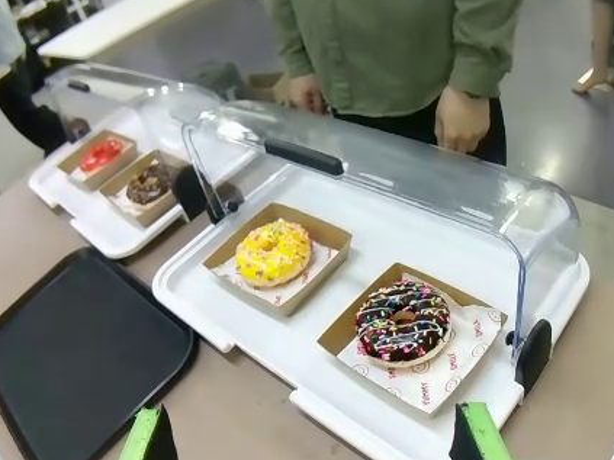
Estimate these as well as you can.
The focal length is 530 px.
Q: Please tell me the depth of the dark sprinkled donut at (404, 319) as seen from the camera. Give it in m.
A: Roughly 0.494 meters.
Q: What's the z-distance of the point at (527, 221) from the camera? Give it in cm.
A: Roughly 37.1 centimeters.
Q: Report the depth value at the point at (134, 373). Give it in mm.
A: Roughly 582 millimeters.
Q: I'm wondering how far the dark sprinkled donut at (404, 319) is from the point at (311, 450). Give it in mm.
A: Roughly 154 millimeters.
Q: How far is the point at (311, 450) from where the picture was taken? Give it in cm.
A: Roughly 46.1 centimeters.
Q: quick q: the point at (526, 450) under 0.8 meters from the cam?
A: Yes.
